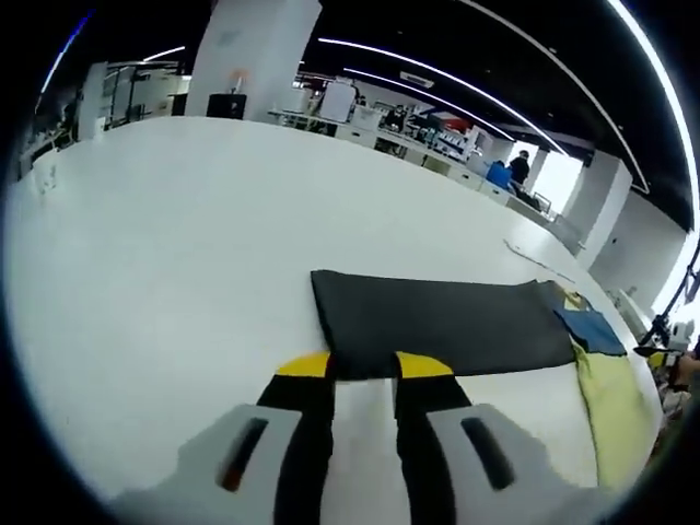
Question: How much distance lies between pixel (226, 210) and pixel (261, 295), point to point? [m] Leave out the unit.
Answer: 0.126

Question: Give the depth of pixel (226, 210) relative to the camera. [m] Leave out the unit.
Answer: 0.211

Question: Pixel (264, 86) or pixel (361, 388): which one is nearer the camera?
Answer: pixel (361, 388)

